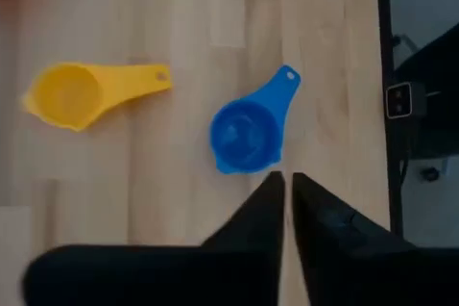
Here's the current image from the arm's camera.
Question: If the image were spun a whole turn in its own plane, would the yellow cup at (x=84, y=92) lie to the right or left of the blue cup at (x=245, y=135)?
Answer: Left

Question: If you traced a finger across the picture starting from its right side, would it hit the yellow cup at (x=84, y=92) after the blue cup at (x=245, y=135)?
Answer: Yes

